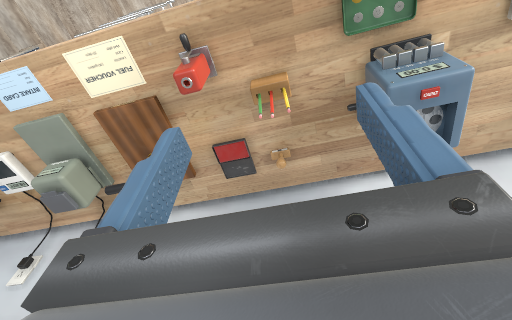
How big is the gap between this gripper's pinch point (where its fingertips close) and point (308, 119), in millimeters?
672

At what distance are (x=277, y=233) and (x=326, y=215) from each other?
0.47 inches

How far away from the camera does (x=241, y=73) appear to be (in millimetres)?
722

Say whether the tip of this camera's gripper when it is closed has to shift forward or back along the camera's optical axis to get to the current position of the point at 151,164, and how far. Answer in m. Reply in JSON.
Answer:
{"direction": "back", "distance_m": 0.026}

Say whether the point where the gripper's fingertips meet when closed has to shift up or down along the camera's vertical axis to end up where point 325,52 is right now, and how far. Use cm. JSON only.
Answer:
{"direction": "up", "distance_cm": 25.1}

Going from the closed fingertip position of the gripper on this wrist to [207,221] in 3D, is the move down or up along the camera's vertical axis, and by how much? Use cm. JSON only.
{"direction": "down", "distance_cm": 3.7}

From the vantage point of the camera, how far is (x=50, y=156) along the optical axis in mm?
875

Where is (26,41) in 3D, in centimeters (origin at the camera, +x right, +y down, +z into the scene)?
(-133.2, -68.8, 156.4)

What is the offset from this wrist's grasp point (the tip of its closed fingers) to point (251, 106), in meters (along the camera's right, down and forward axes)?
(-0.019, -0.134, 0.628)

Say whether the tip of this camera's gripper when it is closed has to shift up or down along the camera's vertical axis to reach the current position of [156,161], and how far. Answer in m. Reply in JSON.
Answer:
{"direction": "down", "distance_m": 0.022}

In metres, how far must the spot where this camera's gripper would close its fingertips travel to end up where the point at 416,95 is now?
0.544

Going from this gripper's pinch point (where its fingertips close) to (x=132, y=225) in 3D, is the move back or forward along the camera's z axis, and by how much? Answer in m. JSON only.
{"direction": "back", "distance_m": 0.052}

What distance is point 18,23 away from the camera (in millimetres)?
1508

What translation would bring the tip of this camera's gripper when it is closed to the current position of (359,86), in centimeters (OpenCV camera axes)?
(4.6, -1.6, -1.7)

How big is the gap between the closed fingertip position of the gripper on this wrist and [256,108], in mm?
644

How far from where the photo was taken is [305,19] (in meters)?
0.640

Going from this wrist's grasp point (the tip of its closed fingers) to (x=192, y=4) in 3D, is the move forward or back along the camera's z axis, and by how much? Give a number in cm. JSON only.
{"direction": "forward", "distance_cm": 47.6}

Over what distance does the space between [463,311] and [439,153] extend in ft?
0.187

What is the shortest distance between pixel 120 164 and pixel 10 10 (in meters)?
1.323

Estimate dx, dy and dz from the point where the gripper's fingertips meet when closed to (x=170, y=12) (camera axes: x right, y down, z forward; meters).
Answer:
(-0.208, -0.329, 0.488)
